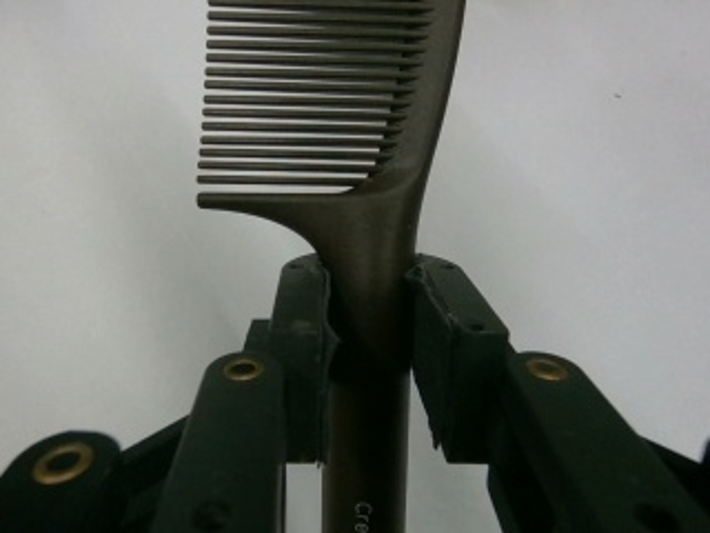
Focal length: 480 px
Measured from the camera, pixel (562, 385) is 6.8 centimetres away.
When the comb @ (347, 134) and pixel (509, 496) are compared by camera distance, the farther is the comb @ (347, 134).
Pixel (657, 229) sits 21.1 centimetres from the camera.
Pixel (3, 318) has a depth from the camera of 16.5 centimetres.
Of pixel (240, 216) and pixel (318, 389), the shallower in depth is pixel (318, 389).
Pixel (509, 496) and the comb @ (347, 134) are 6.8 centimetres apart.
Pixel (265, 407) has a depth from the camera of 6.2 centimetres.
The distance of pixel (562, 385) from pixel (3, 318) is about 18.2 centimetres.
